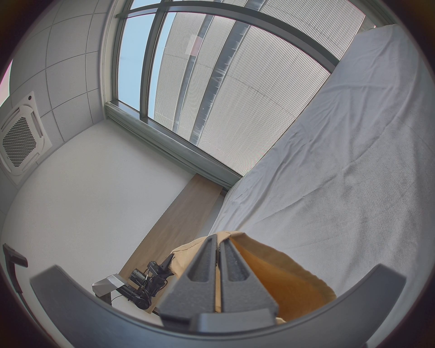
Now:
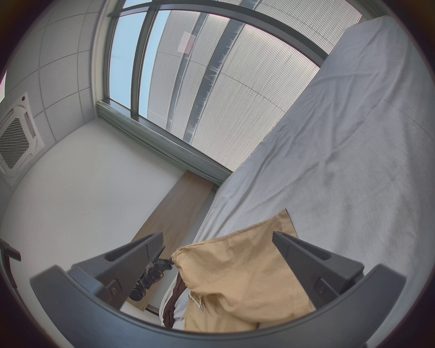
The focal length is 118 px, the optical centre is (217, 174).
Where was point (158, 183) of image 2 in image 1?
[168, 186]
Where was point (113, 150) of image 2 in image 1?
[122, 152]
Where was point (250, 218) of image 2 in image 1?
[267, 225]
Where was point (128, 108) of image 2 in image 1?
[137, 110]
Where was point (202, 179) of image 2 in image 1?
[211, 183]
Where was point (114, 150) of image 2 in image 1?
[123, 151]
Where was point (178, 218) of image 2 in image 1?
[187, 222]
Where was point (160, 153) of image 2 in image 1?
[169, 156]
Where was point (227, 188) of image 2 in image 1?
[238, 193]
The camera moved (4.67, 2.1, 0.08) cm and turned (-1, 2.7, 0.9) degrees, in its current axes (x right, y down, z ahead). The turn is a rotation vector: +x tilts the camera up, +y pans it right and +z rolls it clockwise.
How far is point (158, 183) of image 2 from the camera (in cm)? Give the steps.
Same point in image 1: (168, 186)
Lens distortion: small
Corrected for the turn = (168, 186) rotated by (1, -2.7, -0.9) degrees = (162, 185)
Parallax in x = 162 - 158 = 4 px, too small to triangulate
Depth ≈ 128.0 cm
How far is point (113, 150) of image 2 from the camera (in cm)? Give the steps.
Same point in image 1: (122, 152)
Lens distortion: too large to triangulate
Depth ≈ 126.5 cm
